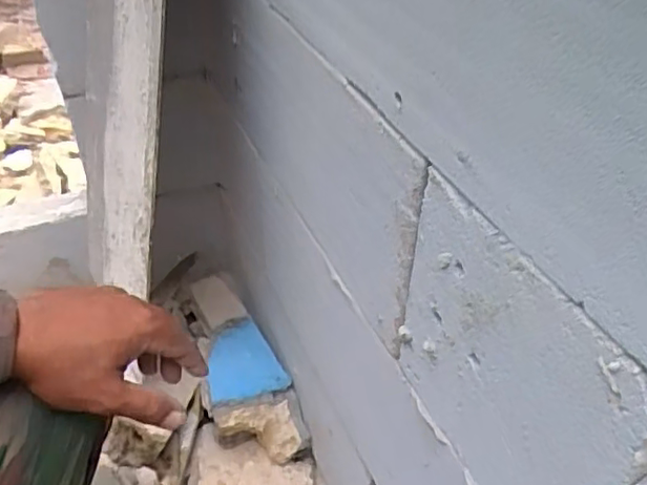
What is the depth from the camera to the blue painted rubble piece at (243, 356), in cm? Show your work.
Edge pixels: (209, 401), (291, 380)
Actual span parallel to the image plane ≈ 12.1 cm
Span in the image = sqrt((291 - 209)^2 + (401 - 380)^2) = 85 px
Focal length ≈ 640 px
Distance = focal length * actual span / span in the image = 640 * 12.1 / 85 = 91.1 cm
